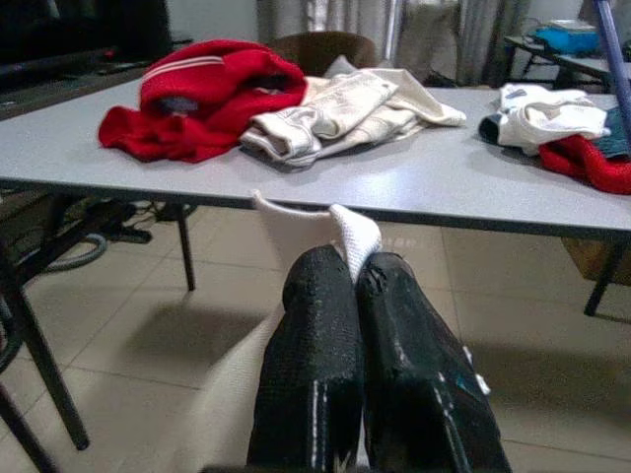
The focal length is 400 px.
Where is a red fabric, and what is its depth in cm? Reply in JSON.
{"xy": [575, 157], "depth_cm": 50.1}
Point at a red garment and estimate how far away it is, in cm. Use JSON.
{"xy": [233, 81], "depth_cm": 54.6}
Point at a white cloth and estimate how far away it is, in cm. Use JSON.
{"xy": [367, 105], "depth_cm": 58.4}
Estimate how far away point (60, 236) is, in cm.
75.8
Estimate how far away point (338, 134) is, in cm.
52.7
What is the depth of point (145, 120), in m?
0.519
